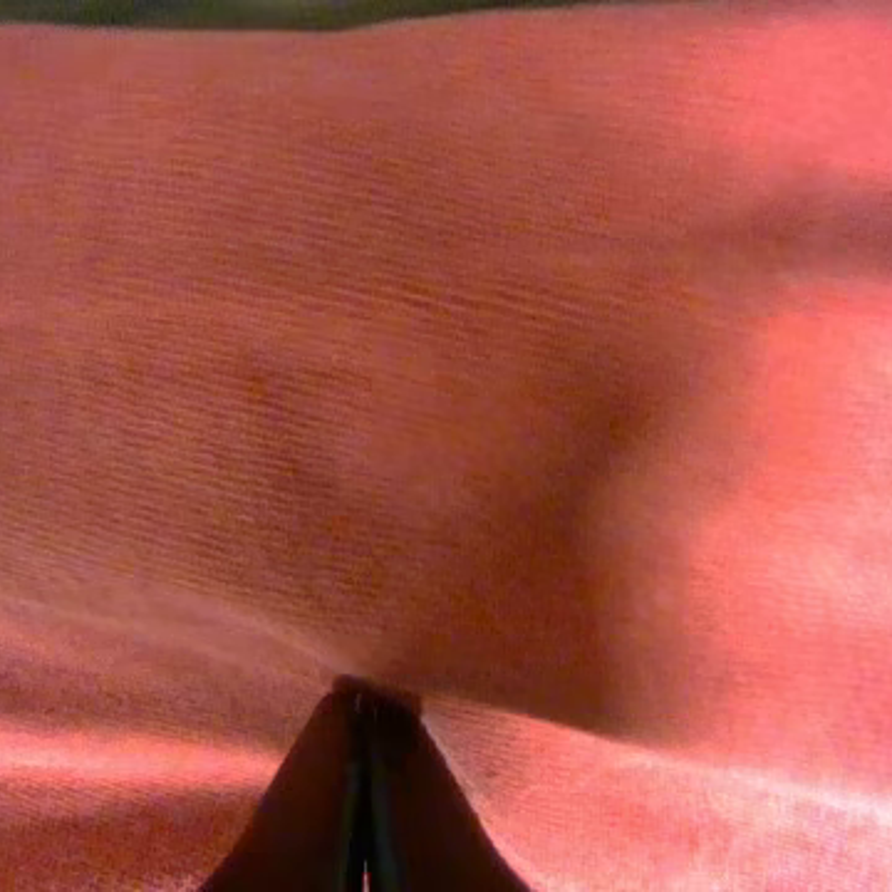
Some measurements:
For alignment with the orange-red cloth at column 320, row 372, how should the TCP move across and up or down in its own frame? left 0.005 metres / up 0.040 metres
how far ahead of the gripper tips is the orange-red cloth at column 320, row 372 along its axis ~0.016 metres
